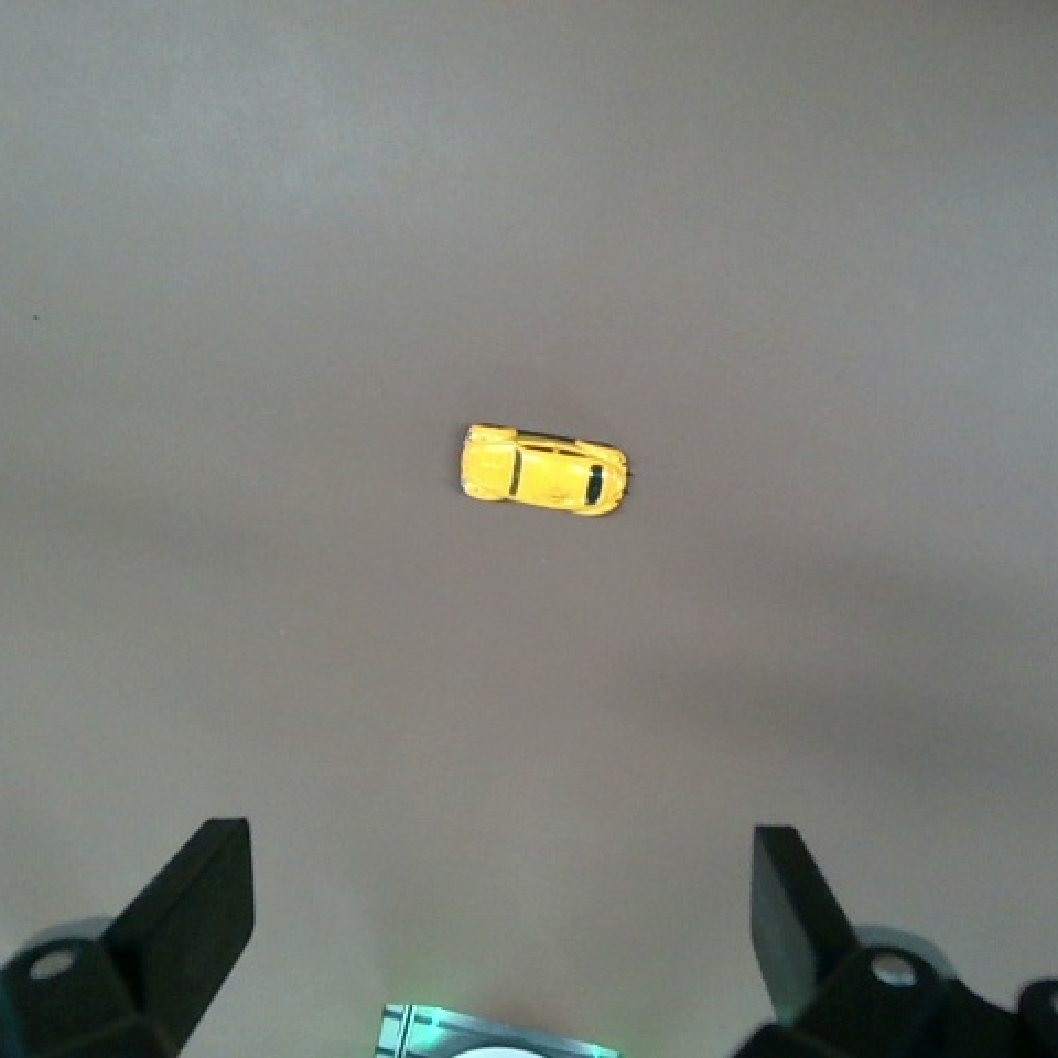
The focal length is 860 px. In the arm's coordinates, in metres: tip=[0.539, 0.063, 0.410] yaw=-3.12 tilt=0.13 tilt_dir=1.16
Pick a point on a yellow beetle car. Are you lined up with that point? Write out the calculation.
Yellow beetle car: pixel (552, 472)
Spot straight below the gripper: (575, 487)
Offset right in the picture ≈ -0.015 m
Offset up in the picture ≈ 0.008 m
Picture right, in the arm's axes = (cos(yaw), sin(yaw)) = (cos(-3.12), sin(-3.12)) = (-1.000, -0.022)
Picture up, in the arm's axes = (-sin(yaw), cos(yaw)) = (0.022, -1.000)
Move = offset right × picture right + offset up × picture up = -0.015 × (-1.000, -0.022) + 0.008 × (0.022, -1.000) = (0.015, -0.008) m
Goal = tip + move = (0.539, 0.063) + (0.015, -0.008) = (0.554, 0.055) m
Length of the move = √(0.015² + (-0.008)²) = 0.017 m
Lined up (within 0.02 m)? 0.017 < 0.02, so yes
